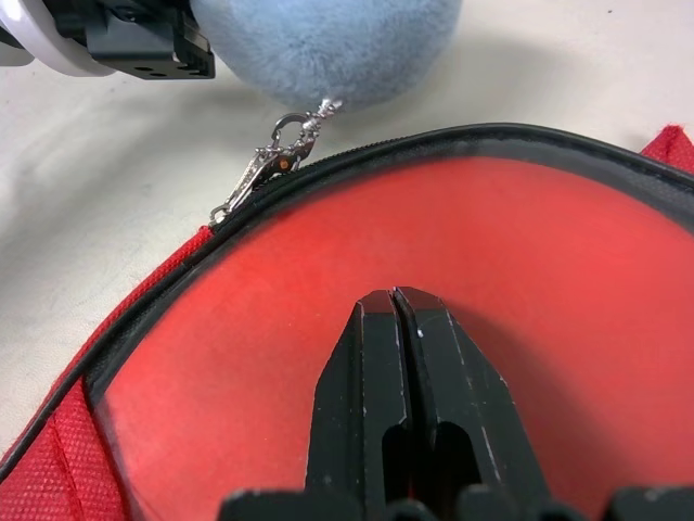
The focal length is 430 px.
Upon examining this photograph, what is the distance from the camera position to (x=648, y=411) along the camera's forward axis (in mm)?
88

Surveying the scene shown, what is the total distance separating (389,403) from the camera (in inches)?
2.49

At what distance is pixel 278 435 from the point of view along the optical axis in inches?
3.76

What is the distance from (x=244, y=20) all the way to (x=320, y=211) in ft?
0.18

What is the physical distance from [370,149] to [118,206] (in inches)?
4.49

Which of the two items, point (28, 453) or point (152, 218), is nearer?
point (28, 453)

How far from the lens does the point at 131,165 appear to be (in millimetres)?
189

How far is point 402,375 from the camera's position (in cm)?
6.8

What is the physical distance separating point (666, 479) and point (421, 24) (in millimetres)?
120

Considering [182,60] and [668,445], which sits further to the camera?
[182,60]

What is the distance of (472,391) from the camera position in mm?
65

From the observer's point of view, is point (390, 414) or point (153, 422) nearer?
point (390, 414)

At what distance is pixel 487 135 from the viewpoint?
12.8cm

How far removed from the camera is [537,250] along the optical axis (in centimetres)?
10.9

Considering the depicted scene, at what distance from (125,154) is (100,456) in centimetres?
14.1

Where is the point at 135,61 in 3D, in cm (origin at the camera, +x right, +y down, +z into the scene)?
(-5.9, -5.7, 12.2)

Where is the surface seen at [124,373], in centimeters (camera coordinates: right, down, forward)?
(-5.5, 2.9, 10.8)
